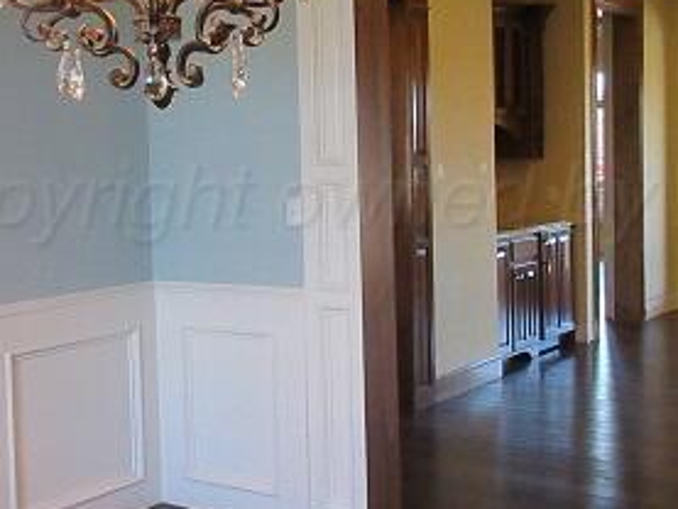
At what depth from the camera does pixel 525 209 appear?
8.29m

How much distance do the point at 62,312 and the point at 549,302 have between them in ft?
14.0

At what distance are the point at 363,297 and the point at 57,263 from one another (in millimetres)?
1170

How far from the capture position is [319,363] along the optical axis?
421 cm

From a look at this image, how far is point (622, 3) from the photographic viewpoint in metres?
8.57

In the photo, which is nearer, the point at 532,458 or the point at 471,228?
the point at 532,458

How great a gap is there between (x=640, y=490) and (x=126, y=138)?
2581 mm

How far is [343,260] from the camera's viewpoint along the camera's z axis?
4112 millimetres

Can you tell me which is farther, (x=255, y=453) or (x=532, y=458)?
(x=532, y=458)

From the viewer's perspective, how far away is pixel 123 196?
4.45 m

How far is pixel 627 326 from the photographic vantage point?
28.9 ft

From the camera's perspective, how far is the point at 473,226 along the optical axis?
22.0 ft

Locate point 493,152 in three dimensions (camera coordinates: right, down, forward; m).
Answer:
(0.95, -0.64, 7.04)

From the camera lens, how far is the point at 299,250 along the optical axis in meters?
4.22

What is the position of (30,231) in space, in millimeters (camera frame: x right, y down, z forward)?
(-1151, -86, 4057)

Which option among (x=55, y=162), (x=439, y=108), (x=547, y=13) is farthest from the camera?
(x=547, y=13)

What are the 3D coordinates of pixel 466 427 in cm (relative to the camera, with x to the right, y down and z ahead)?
(64, 88, 584)

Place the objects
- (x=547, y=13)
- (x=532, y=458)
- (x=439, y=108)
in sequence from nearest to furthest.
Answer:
(x=532, y=458), (x=439, y=108), (x=547, y=13)

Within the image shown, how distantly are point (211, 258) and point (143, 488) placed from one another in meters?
1.02

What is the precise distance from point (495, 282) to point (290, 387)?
2882mm

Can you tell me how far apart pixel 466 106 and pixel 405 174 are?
38.5 inches

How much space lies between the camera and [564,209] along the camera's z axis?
8203 mm

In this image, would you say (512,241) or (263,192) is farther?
(512,241)
